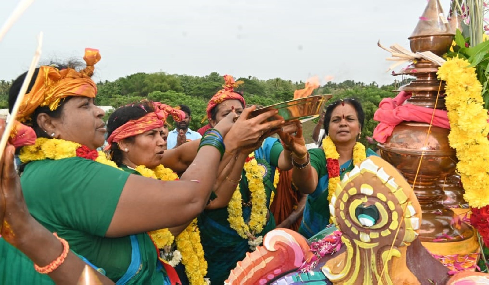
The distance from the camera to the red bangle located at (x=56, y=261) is 1.019 m.
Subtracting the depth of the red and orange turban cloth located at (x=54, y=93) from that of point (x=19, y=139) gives -0.417 m.
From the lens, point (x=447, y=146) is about 1.253 m away.
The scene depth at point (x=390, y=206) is 1.027 m.
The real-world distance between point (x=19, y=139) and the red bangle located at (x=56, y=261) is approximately 0.261 m.
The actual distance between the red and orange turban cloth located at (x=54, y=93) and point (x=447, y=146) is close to 1.035 m.
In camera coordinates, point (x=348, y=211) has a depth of 1.078 m.
